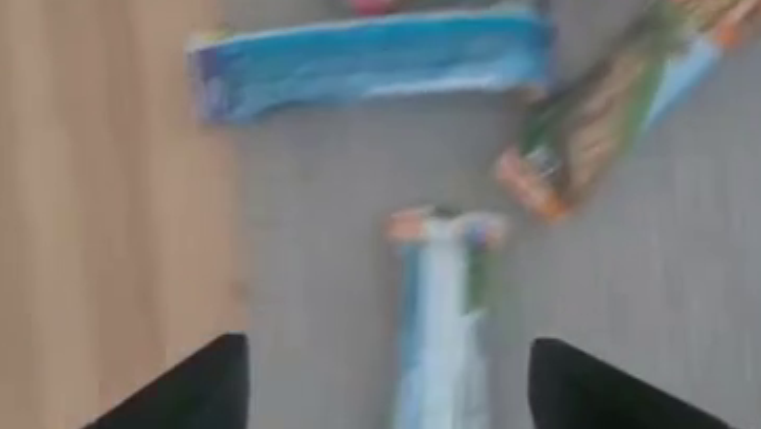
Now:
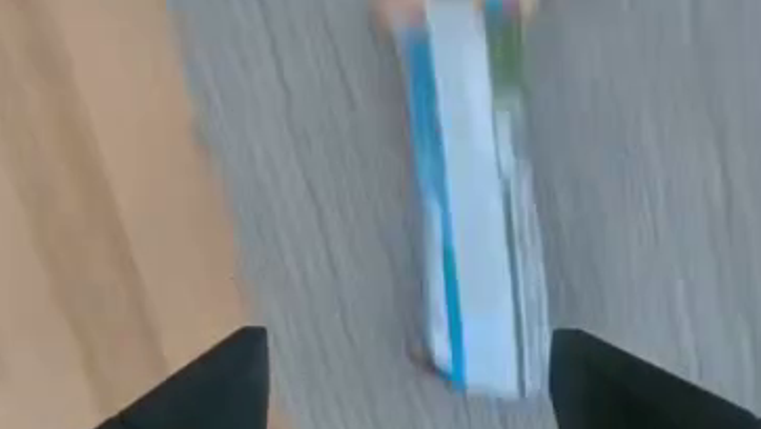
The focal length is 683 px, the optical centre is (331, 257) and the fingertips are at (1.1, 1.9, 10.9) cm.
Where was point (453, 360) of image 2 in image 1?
out of view
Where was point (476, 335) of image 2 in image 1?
out of view
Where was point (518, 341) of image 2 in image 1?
out of view
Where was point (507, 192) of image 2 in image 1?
[466, 377]
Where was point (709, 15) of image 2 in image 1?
[627, 273]
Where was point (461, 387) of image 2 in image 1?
out of view
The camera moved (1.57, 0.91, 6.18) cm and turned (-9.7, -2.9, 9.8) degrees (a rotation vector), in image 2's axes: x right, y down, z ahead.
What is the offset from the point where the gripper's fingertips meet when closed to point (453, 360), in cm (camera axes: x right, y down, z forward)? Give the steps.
In image 1: out of view, so can't triangulate
Depth by eye ≈ 17.4 cm
Right of the camera = (x − centre x) × depth ÷ focal length = (453 − 331) × 17.4 ÷ 683 = 3.1 cm
Down from the camera = (y − centre y) × depth ÷ focal length = (360 − 257) × 17.4 ÷ 683 = 2.6 cm
From the fingertips = (right, down, depth) − fingertips = (3.1, 2.6, 17.4) − (1.1, 1.9, 10.9) = (2.0, 0.7, 6.5) cm
Would closing now pinch that exact spot? no
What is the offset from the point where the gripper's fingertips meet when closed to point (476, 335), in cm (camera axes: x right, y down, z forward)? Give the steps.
In image 1: out of view, so can't triangulate
Depth by eye ≈ 17.4 cm
Right of the camera = (x − centre x) × depth ÷ focal length = (476 − 331) × 17.4 ÷ 683 = 3.7 cm
Down from the camera = (y − centre y) × depth ÷ focal length = (335 − 257) × 17.4 ÷ 683 = 2.0 cm
From the fingertips = (right, down, depth) − fingertips = (3.7, 2.0, 17.4) − (1.1, 1.9, 10.9) = (2.6, 0.1, 6.5) cm
Would closing now pinch that exact spot? no
